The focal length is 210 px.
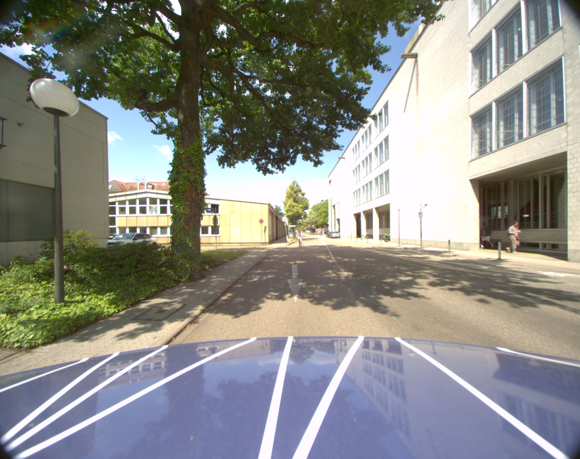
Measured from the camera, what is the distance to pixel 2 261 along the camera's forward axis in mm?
7525

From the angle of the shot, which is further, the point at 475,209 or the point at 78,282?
the point at 475,209

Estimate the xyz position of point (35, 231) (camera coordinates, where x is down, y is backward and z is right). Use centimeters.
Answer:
(8, -861, -1045)

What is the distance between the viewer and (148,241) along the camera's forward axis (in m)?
15.3

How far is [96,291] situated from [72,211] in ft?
26.7

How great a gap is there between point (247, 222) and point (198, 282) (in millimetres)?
18424

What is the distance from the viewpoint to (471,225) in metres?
13.7

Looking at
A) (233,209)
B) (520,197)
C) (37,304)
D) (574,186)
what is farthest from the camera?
(233,209)

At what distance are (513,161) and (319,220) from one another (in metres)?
67.1

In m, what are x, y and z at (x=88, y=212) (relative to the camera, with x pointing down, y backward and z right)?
(-0.86, -10.67, -10.22)

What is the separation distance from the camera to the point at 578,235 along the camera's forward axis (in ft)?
27.8

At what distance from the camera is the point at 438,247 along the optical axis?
16.7 meters

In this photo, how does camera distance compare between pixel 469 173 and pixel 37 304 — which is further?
pixel 469 173

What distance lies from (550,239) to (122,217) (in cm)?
3664

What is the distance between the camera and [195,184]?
21.1 feet

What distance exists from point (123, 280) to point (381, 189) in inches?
1142

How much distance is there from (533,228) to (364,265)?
12.3 metres

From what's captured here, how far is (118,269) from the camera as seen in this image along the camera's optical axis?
505 cm

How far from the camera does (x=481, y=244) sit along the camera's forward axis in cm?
1468

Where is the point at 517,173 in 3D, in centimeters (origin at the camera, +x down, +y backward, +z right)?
(-327, -1217, 1327)

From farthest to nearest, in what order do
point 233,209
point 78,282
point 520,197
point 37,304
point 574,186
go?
point 233,209, point 520,197, point 574,186, point 78,282, point 37,304

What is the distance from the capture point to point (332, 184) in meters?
61.9

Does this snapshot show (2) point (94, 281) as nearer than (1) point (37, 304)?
No
